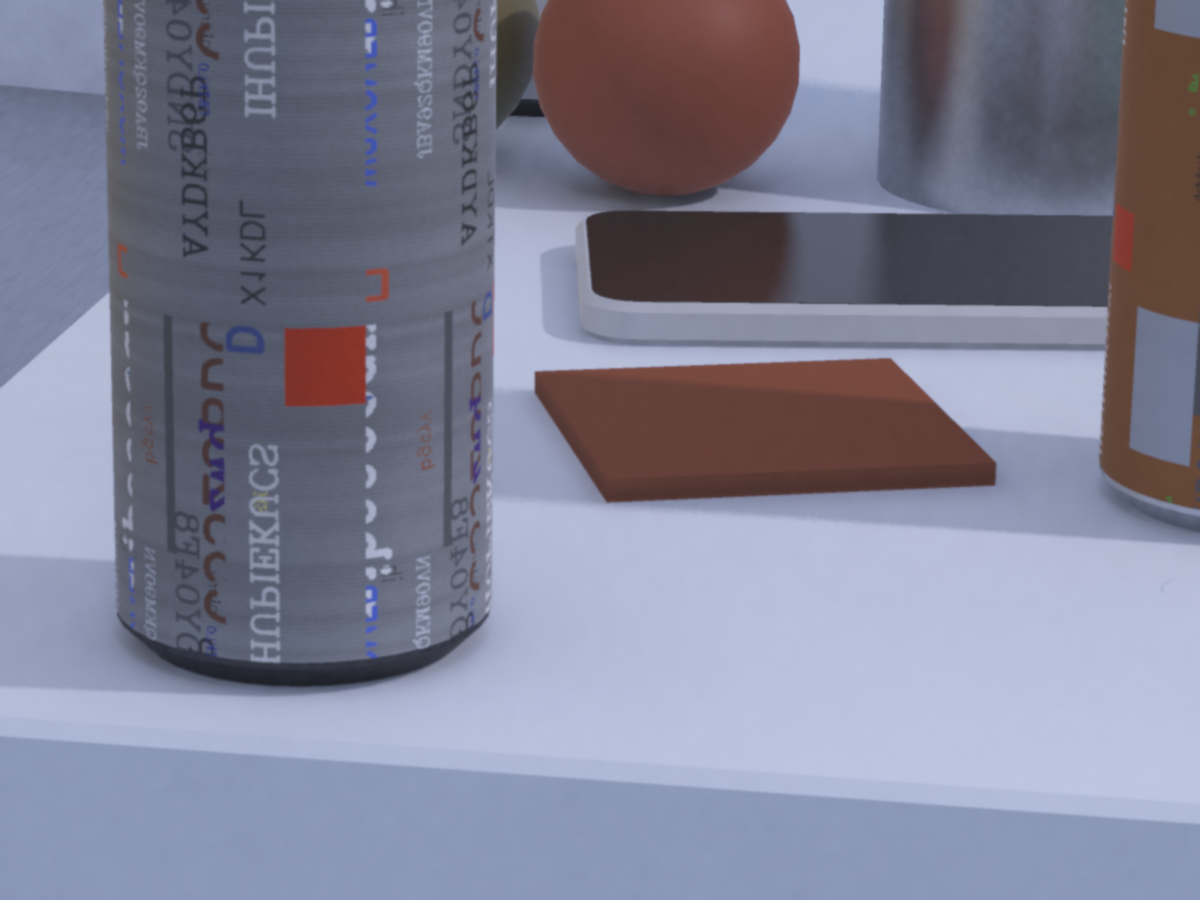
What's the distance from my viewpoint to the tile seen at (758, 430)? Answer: 626 millimeters
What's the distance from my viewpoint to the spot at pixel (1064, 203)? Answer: 787 millimeters
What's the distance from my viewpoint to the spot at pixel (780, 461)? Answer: 609 millimeters
